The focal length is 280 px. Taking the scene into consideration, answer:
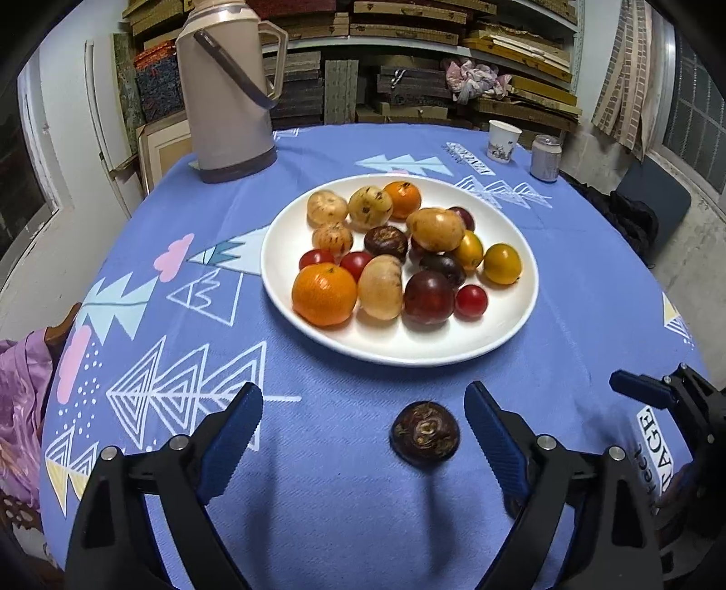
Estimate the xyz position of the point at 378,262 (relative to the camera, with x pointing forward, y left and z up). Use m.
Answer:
(0.194, -0.010, 0.033)

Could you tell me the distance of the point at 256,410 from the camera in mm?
107

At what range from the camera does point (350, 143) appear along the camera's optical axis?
502 mm

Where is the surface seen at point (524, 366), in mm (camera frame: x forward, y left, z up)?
(201, -133, -48)

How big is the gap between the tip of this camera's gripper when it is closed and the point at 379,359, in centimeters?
3.8

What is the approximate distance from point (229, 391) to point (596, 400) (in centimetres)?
30.8

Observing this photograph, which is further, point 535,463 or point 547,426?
point 547,426

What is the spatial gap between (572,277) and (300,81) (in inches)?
55.72

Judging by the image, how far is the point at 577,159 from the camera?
1.195 m

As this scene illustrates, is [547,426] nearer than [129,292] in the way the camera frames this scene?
Yes

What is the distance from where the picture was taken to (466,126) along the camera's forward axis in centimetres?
121.8

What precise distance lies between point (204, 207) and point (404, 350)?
36.8cm

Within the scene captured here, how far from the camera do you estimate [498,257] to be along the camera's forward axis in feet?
0.738

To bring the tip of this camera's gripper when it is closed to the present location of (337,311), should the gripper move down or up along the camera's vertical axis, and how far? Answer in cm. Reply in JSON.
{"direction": "up", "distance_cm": 3.3}

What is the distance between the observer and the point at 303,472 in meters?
0.153

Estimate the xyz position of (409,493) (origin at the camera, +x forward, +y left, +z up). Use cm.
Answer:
(14.5, -2.8, -11.5)

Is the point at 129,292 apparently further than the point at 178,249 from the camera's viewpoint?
No

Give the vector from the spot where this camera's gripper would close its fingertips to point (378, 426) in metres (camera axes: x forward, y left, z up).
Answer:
(0.044, -0.009, -0.044)

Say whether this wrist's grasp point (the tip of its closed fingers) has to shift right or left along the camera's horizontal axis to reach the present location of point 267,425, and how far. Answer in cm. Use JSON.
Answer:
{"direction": "left", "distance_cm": 6.6}

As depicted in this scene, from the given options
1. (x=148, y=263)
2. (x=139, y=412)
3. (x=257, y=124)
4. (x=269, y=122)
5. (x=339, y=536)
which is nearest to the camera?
(x=339, y=536)

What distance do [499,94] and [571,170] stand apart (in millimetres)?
759

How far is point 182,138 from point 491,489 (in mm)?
1630

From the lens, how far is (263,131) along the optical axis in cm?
39.9

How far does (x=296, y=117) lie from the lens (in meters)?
1.151

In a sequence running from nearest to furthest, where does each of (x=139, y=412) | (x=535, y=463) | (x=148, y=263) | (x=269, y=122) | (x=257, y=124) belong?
(x=535, y=463) → (x=139, y=412) → (x=148, y=263) → (x=257, y=124) → (x=269, y=122)

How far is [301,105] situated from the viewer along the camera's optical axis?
1100 millimetres

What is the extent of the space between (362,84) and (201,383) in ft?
6.268
